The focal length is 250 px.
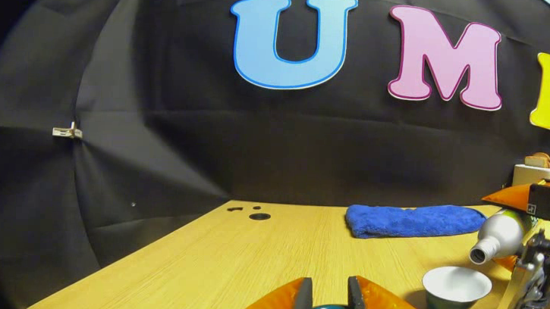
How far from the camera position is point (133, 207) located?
0.62 metres

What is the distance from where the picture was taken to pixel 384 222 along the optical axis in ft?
1.48

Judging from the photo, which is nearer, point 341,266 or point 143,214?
point 341,266

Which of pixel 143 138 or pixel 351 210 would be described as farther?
pixel 143 138

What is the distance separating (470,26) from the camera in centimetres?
44.2

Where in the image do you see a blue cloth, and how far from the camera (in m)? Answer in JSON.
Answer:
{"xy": [415, 221], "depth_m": 0.436}

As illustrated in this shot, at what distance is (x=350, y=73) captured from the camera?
0.55 metres

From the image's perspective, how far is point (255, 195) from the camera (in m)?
0.68

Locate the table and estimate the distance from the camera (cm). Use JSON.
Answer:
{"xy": [210, 270], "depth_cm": 30.9}

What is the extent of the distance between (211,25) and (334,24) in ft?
1.10

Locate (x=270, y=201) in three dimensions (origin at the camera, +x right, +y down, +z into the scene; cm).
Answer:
(-1.6, 15.2, 69.1)

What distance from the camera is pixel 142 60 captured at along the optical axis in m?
0.62

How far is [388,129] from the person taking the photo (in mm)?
561

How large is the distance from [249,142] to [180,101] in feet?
0.81

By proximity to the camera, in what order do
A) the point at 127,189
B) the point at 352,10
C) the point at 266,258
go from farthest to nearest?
the point at 127,189 → the point at 352,10 → the point at 266,258

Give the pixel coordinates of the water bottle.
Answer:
(498, 238)

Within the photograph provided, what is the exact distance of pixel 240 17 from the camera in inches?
22.06

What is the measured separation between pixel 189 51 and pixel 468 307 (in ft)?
2.68

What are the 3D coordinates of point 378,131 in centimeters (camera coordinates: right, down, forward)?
(25.6, -7.0, 56.8)

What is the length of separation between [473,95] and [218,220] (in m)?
0.76
